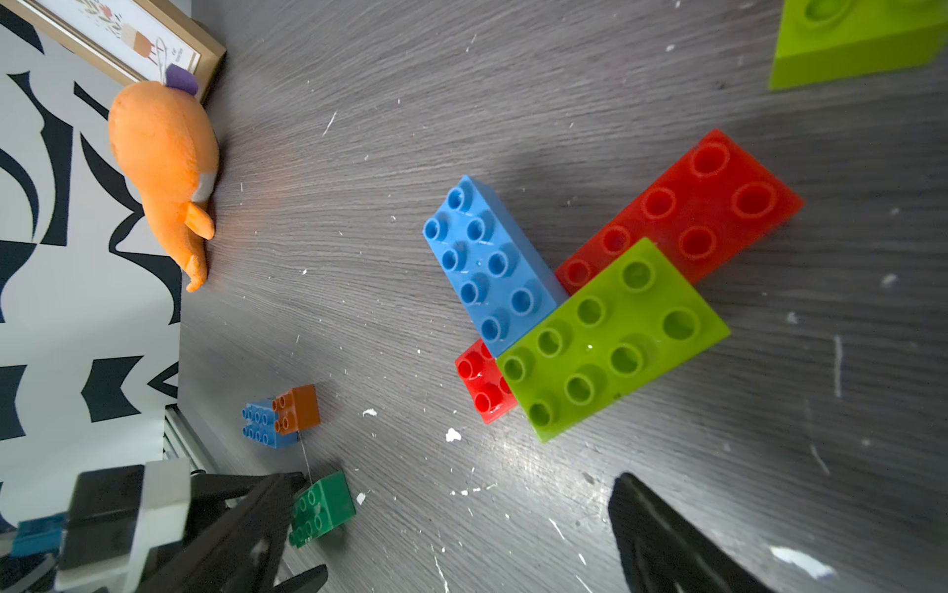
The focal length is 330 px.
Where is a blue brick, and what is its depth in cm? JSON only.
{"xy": [508, 289], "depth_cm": 12.2}
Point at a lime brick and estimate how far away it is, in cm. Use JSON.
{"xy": [637, 322], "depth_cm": 9.3}
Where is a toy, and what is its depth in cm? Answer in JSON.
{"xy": [163, 139], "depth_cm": 37.3}
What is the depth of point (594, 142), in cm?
14.1
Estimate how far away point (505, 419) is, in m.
0.17
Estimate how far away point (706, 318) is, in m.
0.08
